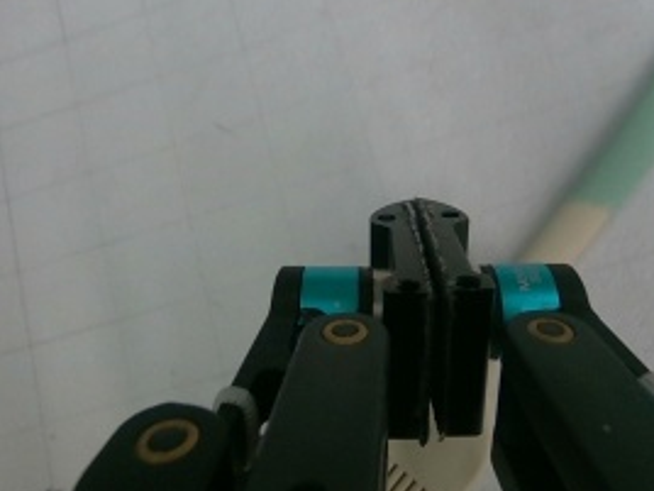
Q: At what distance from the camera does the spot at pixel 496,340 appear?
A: approx. 3.0 in
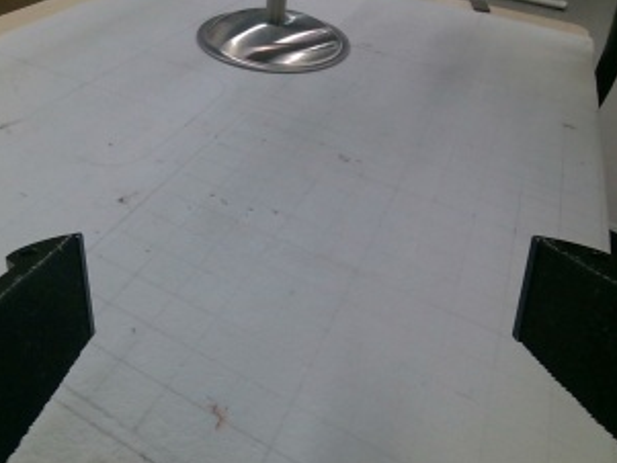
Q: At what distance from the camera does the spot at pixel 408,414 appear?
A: approx. 7.3 in
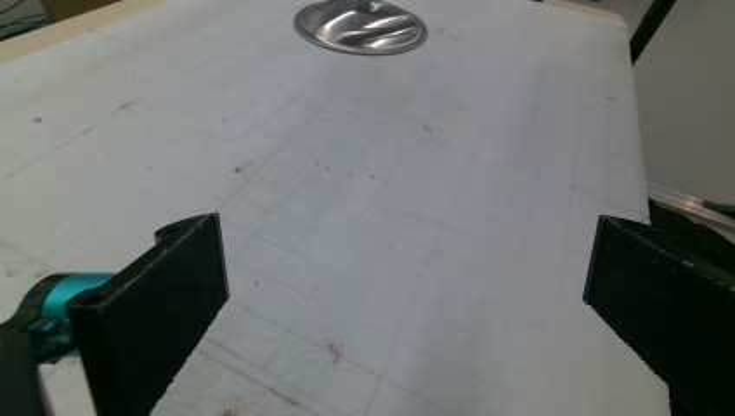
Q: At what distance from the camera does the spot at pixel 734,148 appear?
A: approx. 43.7 in
